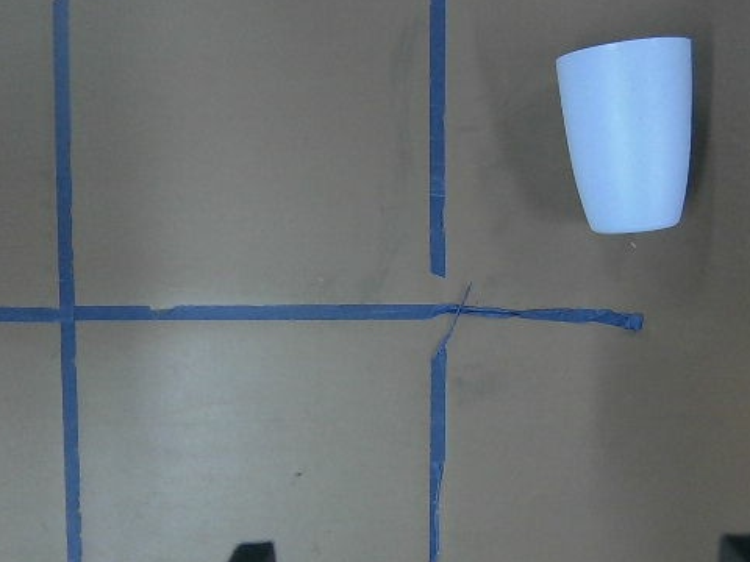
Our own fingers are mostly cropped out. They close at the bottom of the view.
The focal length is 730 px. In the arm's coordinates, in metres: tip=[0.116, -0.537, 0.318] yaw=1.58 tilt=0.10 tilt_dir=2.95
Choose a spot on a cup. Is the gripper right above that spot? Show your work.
Cup: pixel (625, 89)
Going straight down, the gripper lands at: (452, 379)
Offset right in the image ≈ 0.100 m
Offset up in the image ≈ 0.170 m
Image right, in the arm's axes = (cos(yaw), sin(yaw)) = (cos(1.58), sin(1.58)) = (-0.009, 1.000)
Image up, in the arm's axes = (-sin(yaw), cos(yaw)) = (-1.000, -0.009)
Move = offset right × image right + offset up × image up = 0.100 × (-0.009, 1.000) + 0.170 × (-1.000, -0.009) = (-0.171, 0.098) m
Goal = tip + move = (0.116, -0.537) + (-0.171, 0.098) = (-0.055, -0.439) m
Distance to move = √((-0.171)² + 0.098²) = 0.197 m
Lined up (within 0.02 m)? 0.197 ≥ 0.02, so no
